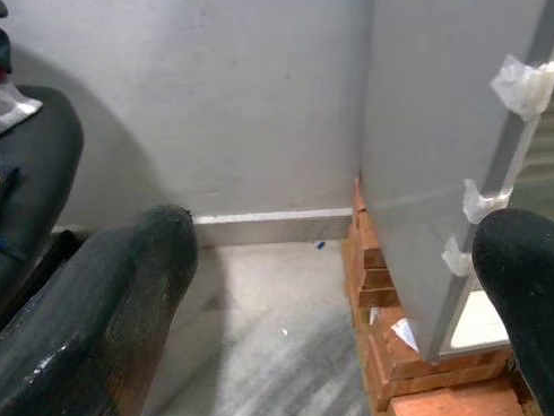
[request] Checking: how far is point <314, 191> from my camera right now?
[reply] 99.1 cm.
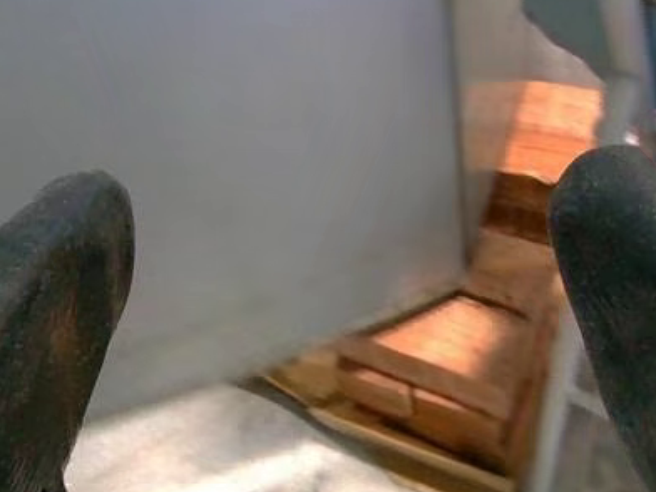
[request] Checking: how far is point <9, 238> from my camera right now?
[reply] 7.2 cm.
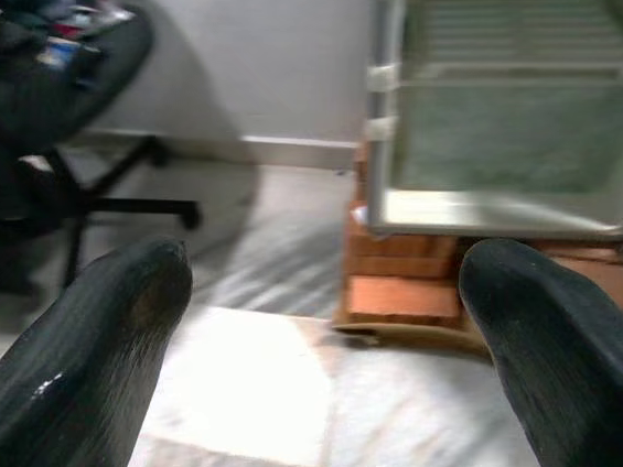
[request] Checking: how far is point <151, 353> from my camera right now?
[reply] 8.2 cm.
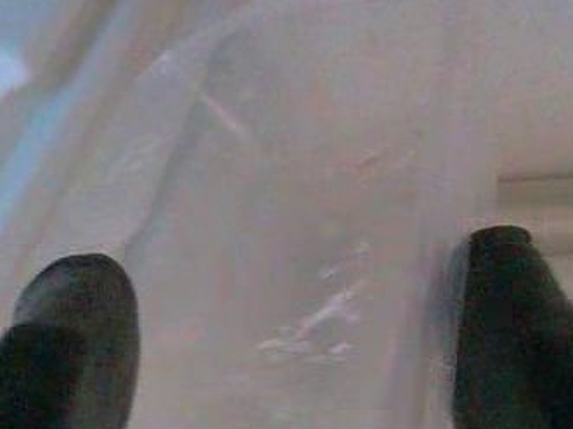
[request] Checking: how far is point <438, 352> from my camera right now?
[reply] 10.0 cm.
